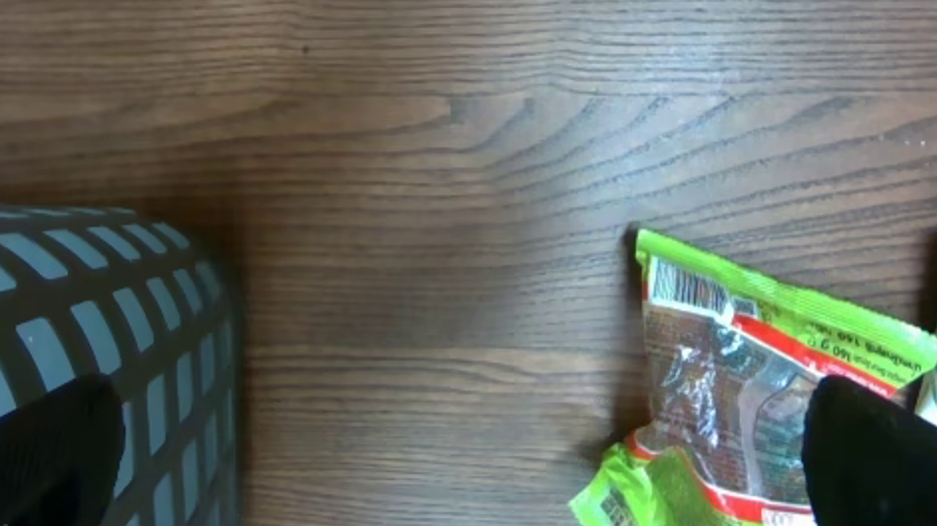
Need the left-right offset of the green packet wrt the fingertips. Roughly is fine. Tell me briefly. Best guess: 0.13 m right.
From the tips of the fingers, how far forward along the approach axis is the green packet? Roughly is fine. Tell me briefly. Approximately 0.15 m.
